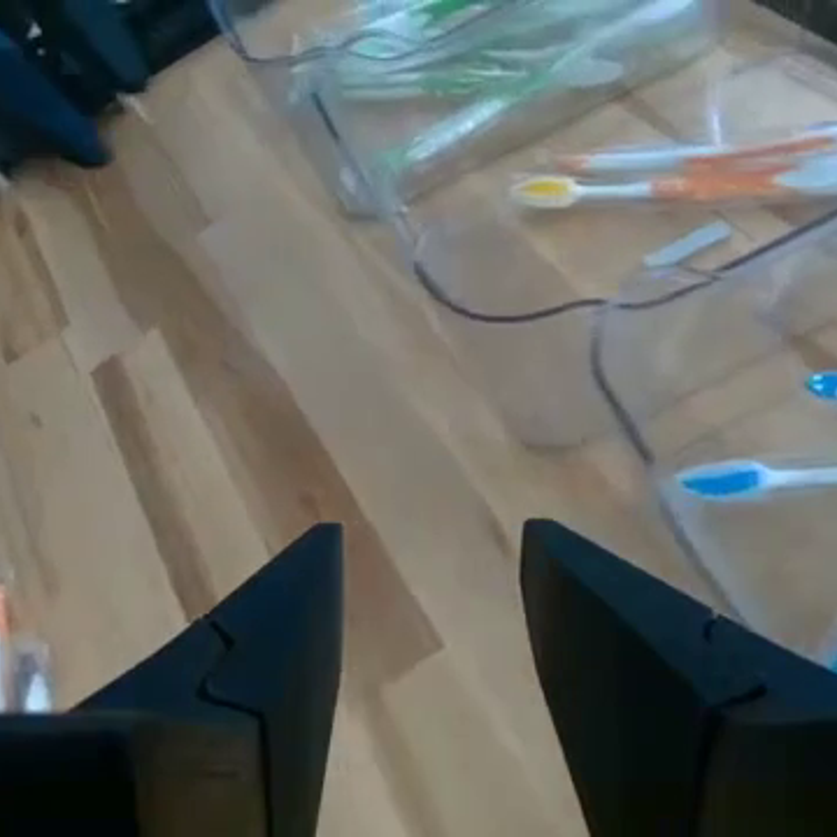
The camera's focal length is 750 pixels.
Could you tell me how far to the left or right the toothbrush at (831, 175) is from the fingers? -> right 17.9 cm
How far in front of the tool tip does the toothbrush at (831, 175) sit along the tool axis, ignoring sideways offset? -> 23.0 cm
